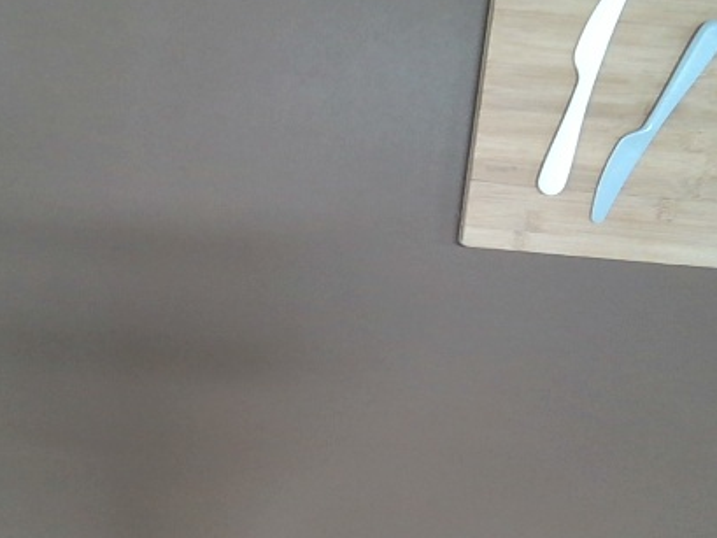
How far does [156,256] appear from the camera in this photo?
585 millimetres

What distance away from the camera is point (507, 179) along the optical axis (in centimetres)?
58.1

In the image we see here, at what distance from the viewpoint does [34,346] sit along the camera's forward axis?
0.59 metres

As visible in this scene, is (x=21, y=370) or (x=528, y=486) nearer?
(x=21, y=370)

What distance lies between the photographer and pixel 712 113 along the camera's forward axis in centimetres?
58.4

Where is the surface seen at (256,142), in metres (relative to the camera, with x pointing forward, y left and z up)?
(0.575, 0.086, 0.105)

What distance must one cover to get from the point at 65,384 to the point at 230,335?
0.16 meters

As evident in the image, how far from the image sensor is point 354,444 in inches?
24.64

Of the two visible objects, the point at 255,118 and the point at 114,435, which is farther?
the point at 114,435

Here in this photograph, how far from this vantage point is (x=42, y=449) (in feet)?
1.99

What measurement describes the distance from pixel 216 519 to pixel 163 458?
8.0cm

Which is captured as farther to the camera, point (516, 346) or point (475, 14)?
point (516, 346)

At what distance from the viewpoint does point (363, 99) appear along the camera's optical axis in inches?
22.65

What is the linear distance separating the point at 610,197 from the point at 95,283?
447mm

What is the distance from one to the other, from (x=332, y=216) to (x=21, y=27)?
0.30 metres

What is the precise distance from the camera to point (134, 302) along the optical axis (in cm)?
59.0

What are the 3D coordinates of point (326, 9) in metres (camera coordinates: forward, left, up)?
(0.562, 0.027, 0.207)

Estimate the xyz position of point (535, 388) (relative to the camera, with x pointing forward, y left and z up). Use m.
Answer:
(0.627, -0.161, -0.110)

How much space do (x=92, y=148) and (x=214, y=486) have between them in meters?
0.33

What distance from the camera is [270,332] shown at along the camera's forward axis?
1.978ft

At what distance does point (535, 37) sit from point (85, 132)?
374 millimetres
